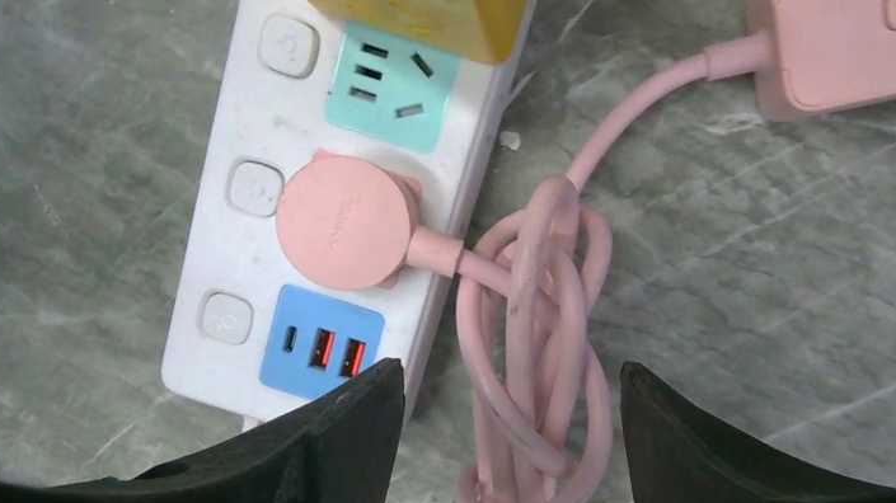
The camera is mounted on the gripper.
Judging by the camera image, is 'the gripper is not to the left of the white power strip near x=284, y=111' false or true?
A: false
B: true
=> B: true
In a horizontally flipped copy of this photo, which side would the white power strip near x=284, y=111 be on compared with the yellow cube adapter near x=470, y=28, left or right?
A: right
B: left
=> A: right
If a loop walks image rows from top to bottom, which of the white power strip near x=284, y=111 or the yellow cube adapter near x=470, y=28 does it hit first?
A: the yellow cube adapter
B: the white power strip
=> A: the yellow cube adapter
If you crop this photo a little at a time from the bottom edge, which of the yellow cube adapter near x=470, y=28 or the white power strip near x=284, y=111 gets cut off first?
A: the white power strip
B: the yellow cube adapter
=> A: the white power strip
